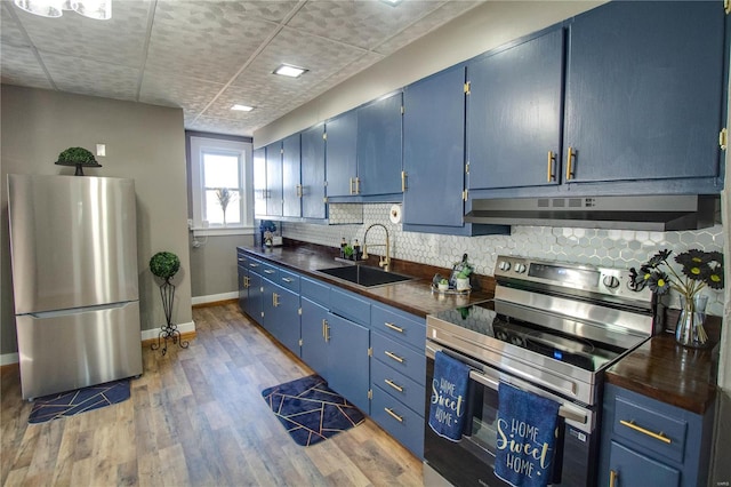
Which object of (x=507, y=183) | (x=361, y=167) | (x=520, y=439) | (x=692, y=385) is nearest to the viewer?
(x=692, y=385)

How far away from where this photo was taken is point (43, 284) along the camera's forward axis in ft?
9.30

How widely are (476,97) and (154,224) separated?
344 centimetres

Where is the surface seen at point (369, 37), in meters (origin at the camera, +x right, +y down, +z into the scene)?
(0.03, -1.32, 2.39)

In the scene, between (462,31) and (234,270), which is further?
(234,270)

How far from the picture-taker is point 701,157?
126 cm

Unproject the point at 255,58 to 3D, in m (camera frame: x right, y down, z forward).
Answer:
(-0.80, -1.33, 2.69)

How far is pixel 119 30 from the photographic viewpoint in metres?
2.24

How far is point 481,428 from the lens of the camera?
65.4 inches

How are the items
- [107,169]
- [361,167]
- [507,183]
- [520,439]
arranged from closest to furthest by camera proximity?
[520,439] < [507,183] < [361,167] < [107,169]

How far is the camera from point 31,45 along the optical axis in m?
2.45

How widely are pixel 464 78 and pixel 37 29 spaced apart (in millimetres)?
2541

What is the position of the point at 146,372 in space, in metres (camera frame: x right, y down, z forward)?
(-1.96, 1.15, 3.33)

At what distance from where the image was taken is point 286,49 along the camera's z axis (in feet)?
8.34

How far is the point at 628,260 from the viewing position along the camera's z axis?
1.72m

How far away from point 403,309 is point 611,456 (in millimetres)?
1083

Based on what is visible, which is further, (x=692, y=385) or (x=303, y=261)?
(x=303, y=261)

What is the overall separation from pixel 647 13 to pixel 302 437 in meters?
2.72

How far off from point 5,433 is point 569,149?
3.70 m

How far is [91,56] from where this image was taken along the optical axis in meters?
2.62

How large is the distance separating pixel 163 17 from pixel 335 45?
102 cm

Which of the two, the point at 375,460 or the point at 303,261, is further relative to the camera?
the point at 303,261

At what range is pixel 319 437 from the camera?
7.79ft
